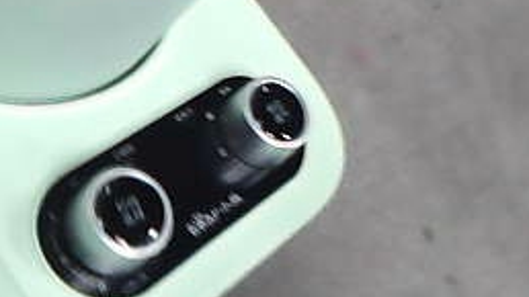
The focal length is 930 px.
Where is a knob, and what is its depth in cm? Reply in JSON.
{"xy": [119, 216], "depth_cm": 31.7}
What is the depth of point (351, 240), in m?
0.467
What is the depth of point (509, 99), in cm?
58.5
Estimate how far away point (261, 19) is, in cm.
42.6
